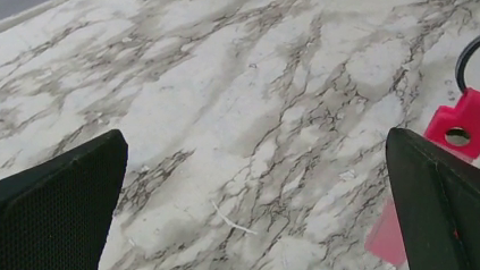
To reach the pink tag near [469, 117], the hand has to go right.
